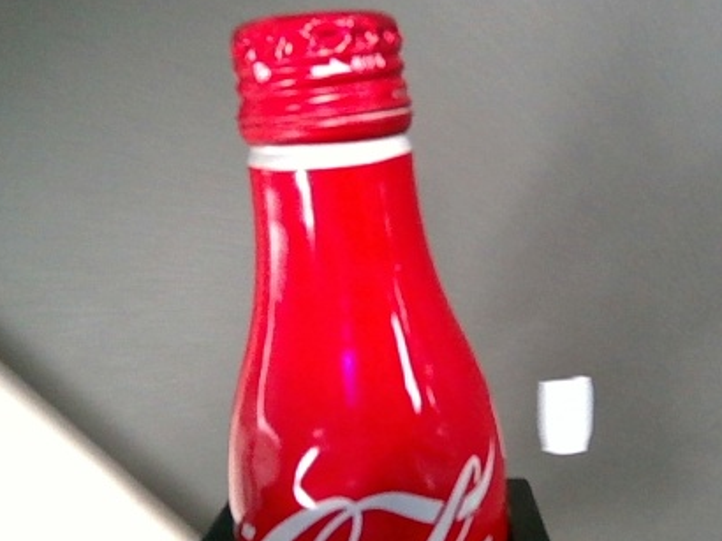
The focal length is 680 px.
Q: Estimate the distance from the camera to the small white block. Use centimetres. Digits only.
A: 25.6
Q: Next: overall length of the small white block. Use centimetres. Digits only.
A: 2.9
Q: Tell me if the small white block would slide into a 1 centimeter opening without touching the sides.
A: no
